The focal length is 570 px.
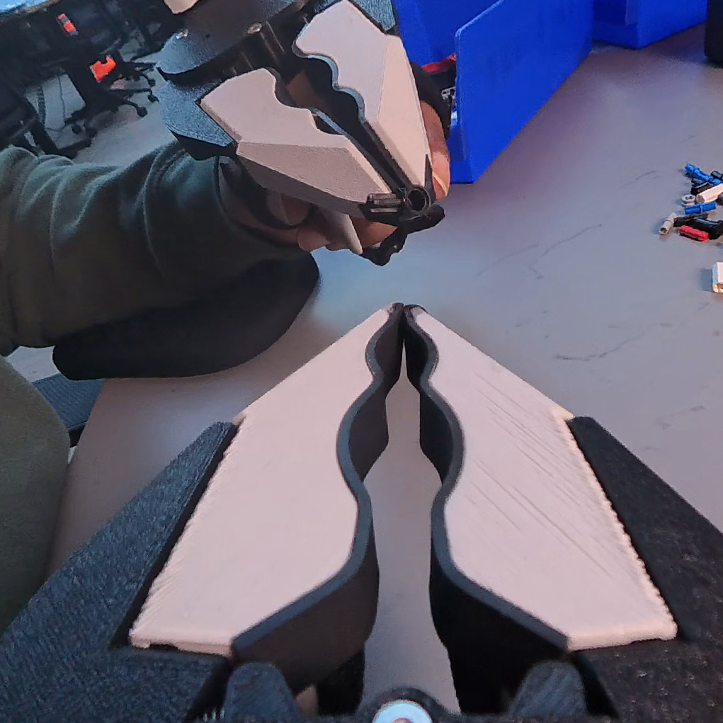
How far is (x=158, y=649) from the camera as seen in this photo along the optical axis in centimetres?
6.5

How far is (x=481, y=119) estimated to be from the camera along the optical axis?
401 millimetres

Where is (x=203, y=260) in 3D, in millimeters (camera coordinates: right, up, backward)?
(-93, 60, -352)

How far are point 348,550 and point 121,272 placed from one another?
1.131 feet

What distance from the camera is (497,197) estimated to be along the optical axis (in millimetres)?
395

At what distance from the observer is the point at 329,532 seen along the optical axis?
0.076 metres

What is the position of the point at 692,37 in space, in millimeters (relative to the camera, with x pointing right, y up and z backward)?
(305, 298, -504)

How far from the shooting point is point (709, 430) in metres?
0.207

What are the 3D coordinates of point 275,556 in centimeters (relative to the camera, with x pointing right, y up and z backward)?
(-1.1, -2.5, -7.4)

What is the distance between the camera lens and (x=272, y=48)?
0.697ft

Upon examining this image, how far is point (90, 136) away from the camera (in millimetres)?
4288

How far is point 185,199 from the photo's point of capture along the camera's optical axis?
33.1 cm

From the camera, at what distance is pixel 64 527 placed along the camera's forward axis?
285 mm
